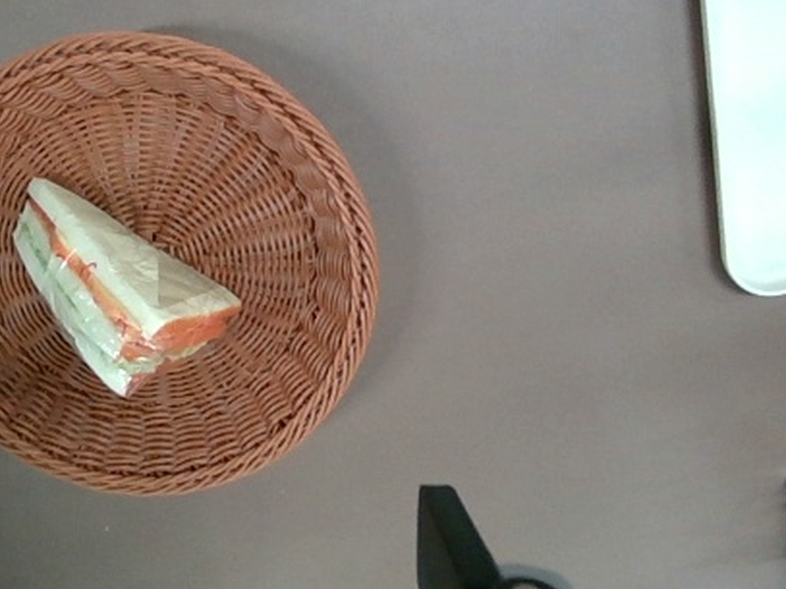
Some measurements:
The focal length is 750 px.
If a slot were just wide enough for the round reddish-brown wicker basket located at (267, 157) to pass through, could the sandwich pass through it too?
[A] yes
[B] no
A
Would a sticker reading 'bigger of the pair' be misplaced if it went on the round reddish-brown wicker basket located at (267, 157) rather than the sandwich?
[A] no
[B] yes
A
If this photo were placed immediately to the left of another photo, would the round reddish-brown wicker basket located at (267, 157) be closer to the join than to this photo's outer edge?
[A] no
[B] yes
A
